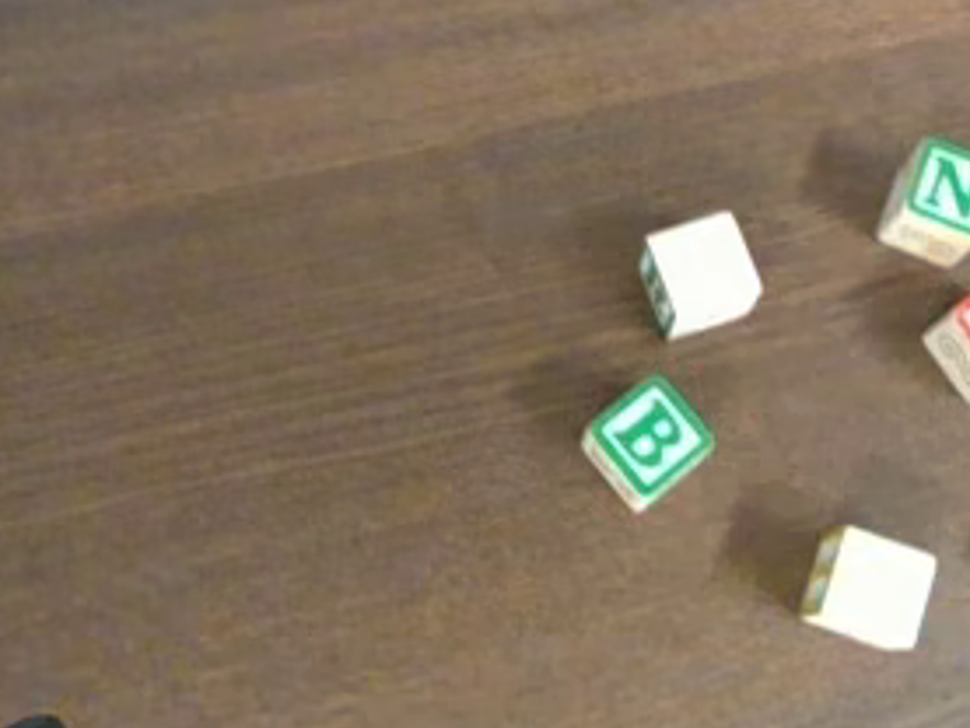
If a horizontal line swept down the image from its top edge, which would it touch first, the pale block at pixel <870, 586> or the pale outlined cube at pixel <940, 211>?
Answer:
the pale outlined cube
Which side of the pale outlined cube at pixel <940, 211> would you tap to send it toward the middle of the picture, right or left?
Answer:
right
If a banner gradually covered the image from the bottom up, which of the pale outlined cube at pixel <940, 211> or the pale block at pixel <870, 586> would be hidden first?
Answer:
the pale block
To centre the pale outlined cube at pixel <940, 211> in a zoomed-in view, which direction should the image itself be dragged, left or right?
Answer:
left
